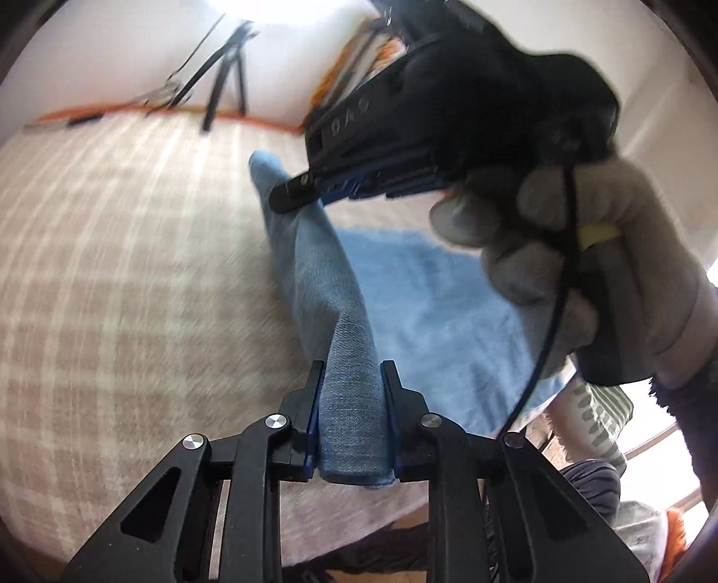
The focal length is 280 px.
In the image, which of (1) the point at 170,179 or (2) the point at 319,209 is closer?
(2) the point at 319,209

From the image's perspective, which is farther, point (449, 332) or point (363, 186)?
point (449, 332)

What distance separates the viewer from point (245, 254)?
21.3cm

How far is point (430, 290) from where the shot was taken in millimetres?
303

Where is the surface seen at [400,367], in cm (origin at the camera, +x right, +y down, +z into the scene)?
(3.9, 5.3, 21.5)

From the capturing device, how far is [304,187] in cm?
14.9

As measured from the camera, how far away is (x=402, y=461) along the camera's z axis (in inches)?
2.50

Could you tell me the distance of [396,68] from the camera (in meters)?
0.066

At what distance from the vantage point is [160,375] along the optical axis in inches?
5.02

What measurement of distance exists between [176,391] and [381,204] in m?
0.376

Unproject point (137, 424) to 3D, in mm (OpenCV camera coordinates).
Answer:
(-116, 66, 104)

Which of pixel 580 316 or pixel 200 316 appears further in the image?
pixel 200 316

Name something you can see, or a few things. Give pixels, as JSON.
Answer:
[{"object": "plaid bed cover", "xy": [112, 269]}]

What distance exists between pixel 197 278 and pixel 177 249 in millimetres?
35

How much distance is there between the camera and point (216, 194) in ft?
0.781

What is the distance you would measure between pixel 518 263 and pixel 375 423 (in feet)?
0.261

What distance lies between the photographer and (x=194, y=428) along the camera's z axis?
0.121 meters

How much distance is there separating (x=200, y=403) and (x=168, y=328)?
0.053 metres
